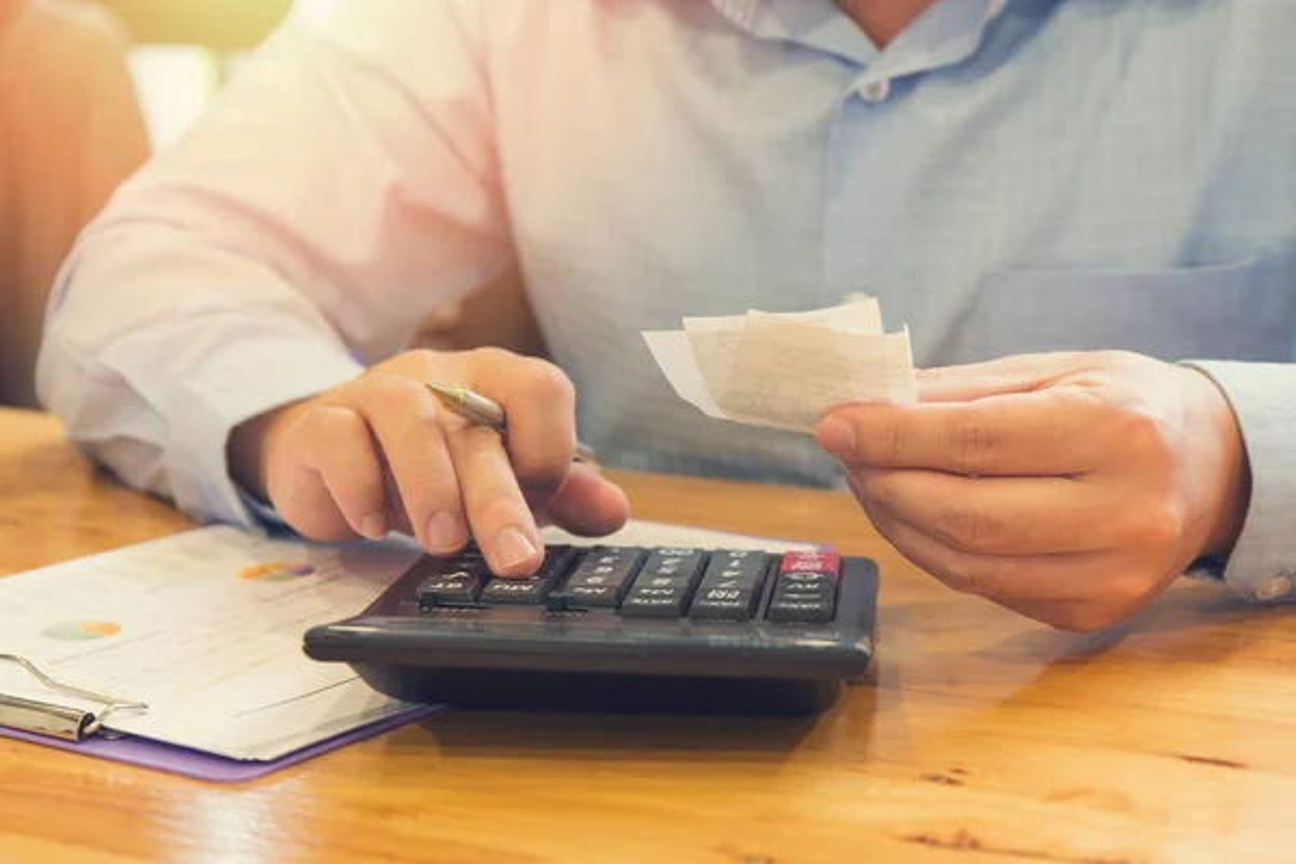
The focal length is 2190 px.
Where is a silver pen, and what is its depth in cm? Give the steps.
Position in the image: (489, 413)
Edge pixels: (428, 387), (597, 461)
Size in pixels = sqrt((597 - 428)^2 + (461 - 387)^2) = 184 px
Physical size ≈ 5.7 cm
Depth = focal length * physical size / size in pixels = 2190 * 5.7 / 184 = 67.8 cm
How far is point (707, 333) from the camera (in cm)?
60.1
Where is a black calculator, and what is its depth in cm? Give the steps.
Position in the image: (621, 633)
Edge pixels: (305, 638), (871, 625)
Size in pixels = sqrt((871 - 305)^2 + (638 - 625)^2) = 566 px
Physical size ≈ 14.6 cm
Depth = focal length * physical size / size in pixels = 2190 * 14.6 / 566 = 56.5 cm
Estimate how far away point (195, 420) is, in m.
0.827
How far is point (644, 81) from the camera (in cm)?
99.4
